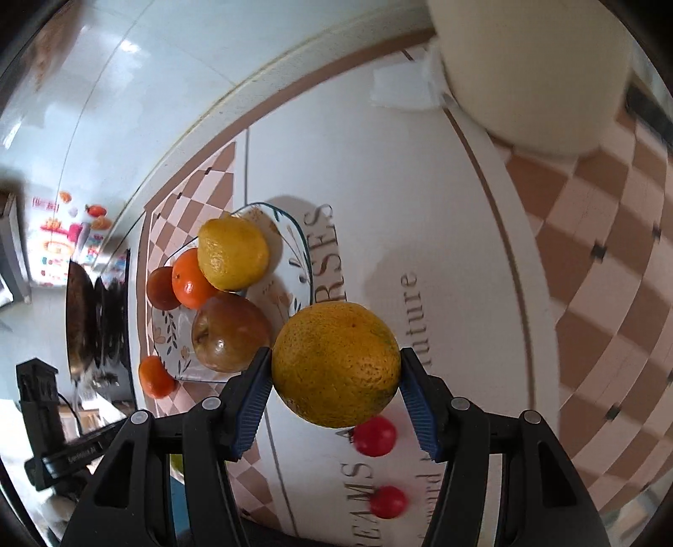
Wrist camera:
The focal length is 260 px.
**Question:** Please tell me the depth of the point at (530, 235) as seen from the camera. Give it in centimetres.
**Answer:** 13.6 centimetres, roughly.

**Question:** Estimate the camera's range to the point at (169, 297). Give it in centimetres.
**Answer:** Maybe 25.3 centimetres.

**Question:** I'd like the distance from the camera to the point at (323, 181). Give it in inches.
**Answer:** Around 8.6 inches.

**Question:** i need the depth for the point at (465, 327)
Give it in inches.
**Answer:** 6.0 inches from the camera.

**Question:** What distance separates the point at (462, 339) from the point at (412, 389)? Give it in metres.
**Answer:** The distance is about 0.086 metres.

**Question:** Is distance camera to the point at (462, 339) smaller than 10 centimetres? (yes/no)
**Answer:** No

